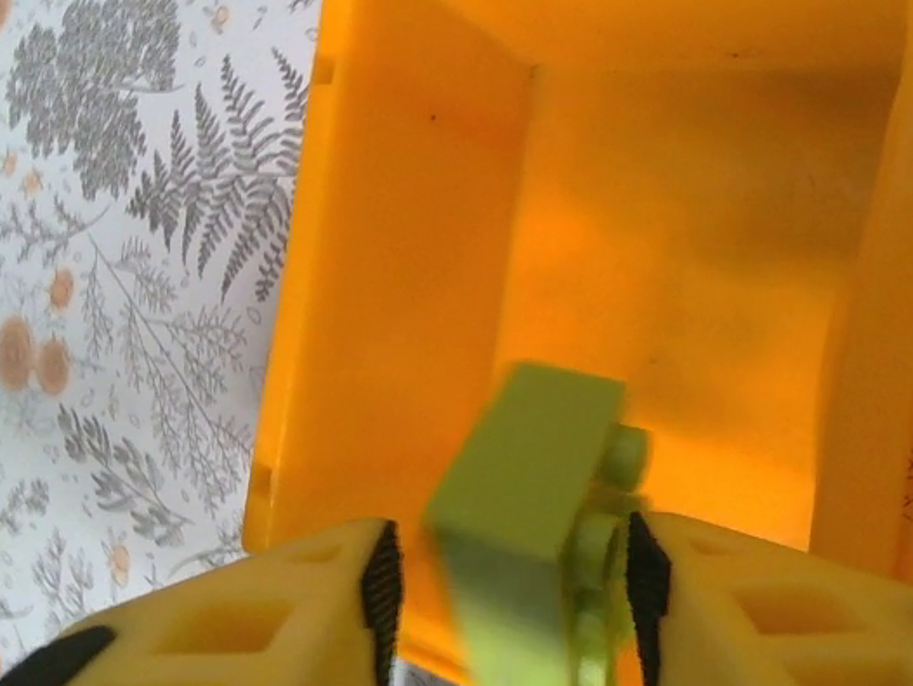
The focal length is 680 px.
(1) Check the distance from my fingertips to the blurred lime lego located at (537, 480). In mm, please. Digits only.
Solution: 13
